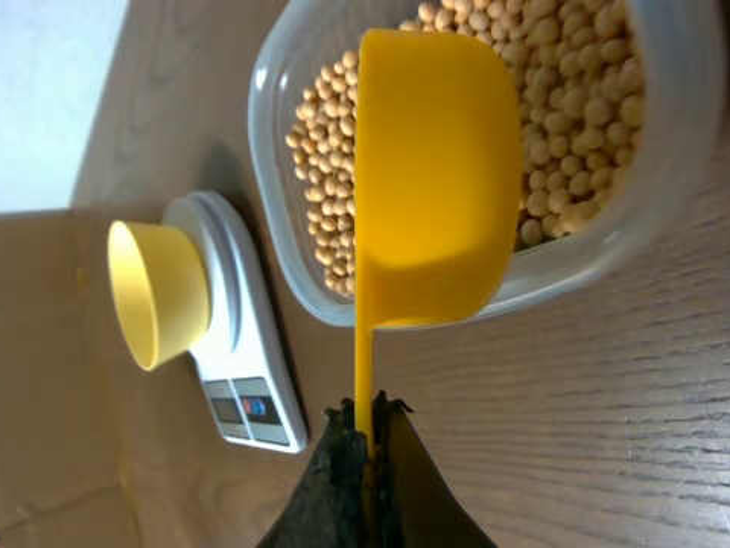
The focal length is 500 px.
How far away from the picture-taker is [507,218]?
0.10m

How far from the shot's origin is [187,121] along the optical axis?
1.488ft

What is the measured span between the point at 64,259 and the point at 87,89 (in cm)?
51.8

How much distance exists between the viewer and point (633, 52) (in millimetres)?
116

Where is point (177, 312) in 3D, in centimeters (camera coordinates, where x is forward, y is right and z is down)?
(35.2, -13.5, 2.8)

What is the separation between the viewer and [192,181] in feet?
1.54

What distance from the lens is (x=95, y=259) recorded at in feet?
2.98

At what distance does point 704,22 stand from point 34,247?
120.1 cm

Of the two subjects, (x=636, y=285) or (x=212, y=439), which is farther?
(x=212, y=439)

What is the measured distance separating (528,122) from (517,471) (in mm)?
155

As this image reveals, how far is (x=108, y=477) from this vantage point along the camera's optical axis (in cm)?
101.6

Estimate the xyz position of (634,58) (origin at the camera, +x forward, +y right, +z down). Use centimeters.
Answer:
(11.5, 6.3, -5.0)

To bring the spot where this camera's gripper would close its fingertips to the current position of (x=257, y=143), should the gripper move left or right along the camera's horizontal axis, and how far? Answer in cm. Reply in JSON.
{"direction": "left", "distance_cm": 4.3}

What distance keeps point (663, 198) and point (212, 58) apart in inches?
15.05

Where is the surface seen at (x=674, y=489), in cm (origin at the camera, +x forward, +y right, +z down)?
(17.1, 10.6, 7.4)

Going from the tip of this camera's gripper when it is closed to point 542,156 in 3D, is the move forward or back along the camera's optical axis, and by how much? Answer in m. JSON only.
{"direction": "forward", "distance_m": 0.043}

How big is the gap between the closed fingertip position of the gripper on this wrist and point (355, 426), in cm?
1.6

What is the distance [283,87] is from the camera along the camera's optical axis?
20.0cm

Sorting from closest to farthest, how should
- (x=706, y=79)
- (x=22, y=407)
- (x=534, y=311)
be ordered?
(x=706, y=79), (x=534, y=311), (x=22, y=407)

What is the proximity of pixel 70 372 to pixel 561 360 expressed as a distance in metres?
1.08

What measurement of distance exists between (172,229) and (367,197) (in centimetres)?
33.5

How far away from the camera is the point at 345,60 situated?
18.6 cm

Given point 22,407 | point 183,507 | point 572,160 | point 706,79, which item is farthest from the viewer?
point 22,407

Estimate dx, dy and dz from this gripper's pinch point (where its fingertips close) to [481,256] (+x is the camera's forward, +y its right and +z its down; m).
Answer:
(0.001, 0.025, -0.038)

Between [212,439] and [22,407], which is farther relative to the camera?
[22,407]

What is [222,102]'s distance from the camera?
1.284 ft

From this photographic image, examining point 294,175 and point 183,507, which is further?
point 183,507
